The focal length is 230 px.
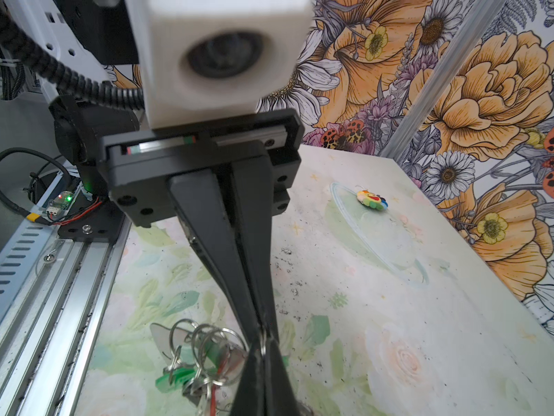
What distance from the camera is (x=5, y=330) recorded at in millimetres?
214

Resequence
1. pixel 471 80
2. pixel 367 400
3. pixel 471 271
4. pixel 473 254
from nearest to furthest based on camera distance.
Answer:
1. pixel 367 400
2. pixel 471 271
3. pixel 473 254
4. pixel 471 80

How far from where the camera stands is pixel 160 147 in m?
0.104

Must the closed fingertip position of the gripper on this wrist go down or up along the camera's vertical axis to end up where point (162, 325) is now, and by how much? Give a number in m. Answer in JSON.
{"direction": "down", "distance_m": 0.073}

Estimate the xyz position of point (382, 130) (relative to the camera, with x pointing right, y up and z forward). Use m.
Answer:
(0.338, 0.232, 0.788)

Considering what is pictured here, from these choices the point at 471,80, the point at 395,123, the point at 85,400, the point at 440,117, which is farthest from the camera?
the point at 395,123

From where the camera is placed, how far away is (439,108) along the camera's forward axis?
2.340 feet

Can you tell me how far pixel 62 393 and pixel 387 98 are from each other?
0.872m

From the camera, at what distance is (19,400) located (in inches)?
7.34

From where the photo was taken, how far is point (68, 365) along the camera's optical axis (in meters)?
0.213

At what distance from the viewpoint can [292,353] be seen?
10.99 inches

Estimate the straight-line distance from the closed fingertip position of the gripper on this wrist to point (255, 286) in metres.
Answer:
0.025

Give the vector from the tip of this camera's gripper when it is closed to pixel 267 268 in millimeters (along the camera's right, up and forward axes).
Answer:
(2, 30, 12)

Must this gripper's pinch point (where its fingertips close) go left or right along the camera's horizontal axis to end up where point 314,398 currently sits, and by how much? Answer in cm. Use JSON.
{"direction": "right", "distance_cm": 4.9}

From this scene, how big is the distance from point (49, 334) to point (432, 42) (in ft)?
3.033

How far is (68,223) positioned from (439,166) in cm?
85.4

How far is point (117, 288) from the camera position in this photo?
0.273 m

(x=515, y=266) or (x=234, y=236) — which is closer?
(x=234, y=236)

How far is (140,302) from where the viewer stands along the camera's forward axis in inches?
10.59

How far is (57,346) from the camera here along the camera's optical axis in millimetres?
219

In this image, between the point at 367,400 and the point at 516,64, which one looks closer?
the point at 367,400

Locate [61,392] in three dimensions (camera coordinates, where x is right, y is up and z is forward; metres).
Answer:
(-0.206, -0.163, 0.199)

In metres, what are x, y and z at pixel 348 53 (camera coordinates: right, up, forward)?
(0.178, 0.361, 0.618)

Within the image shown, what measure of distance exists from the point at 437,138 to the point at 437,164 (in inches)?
2.81

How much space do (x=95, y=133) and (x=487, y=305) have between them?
0.672 meters

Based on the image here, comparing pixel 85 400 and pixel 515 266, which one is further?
pixel 515 266

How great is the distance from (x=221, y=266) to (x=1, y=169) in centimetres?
48.0
